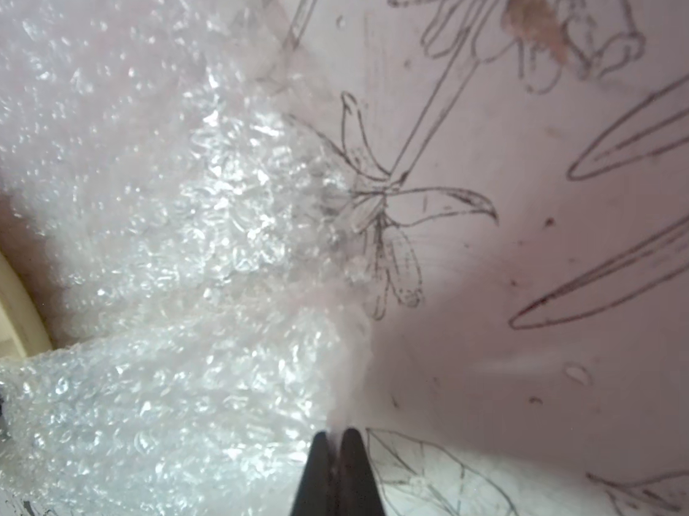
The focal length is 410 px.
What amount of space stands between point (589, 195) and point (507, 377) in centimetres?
3.9

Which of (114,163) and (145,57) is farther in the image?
(114,163)

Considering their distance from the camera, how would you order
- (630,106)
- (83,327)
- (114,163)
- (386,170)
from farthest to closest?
(83,327) > (114,163) > (386,170) > (630,106)

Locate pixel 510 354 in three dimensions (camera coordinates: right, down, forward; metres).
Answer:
(0.034, 0.018, 0.087)

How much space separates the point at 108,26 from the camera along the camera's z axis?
107 mm

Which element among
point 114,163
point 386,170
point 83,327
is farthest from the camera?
point 83,327

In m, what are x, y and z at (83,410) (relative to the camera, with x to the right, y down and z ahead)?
(-0.113, 0.061, 0.183)

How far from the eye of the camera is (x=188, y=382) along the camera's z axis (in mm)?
142

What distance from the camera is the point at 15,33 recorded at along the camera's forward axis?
0.414ft

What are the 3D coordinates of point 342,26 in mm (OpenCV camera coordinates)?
(0, -43, 79)

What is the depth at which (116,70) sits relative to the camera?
0.364 ft

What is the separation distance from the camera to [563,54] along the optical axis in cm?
6.5

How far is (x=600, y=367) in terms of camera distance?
0.080 metres

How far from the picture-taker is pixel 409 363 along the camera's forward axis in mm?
100

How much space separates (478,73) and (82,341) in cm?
17.4

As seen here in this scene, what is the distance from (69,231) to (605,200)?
0.165m

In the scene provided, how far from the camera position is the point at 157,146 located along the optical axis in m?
0.114

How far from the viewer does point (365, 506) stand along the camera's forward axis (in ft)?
0.244

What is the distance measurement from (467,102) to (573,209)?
0.084 feet

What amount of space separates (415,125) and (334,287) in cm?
4.1

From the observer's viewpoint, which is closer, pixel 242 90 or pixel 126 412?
pixel 242 90

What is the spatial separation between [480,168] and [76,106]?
0.400ft

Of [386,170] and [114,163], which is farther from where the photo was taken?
[114,163]
